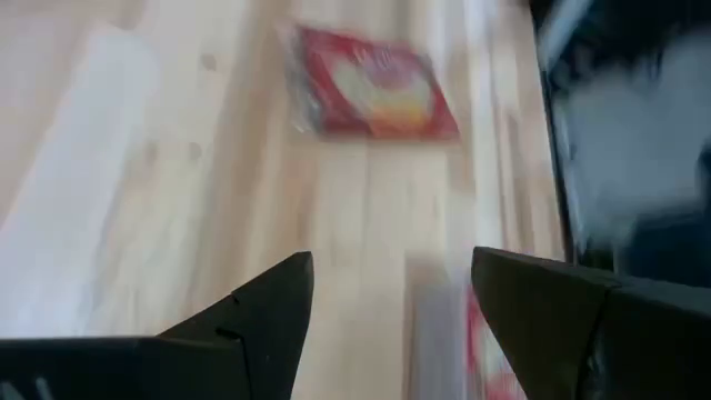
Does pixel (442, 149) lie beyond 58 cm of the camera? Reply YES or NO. NO
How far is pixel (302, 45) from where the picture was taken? Around 34.0 cm.
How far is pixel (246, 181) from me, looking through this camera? Roughly 27.0 cm.
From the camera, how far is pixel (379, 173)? Around 33.6 cm.
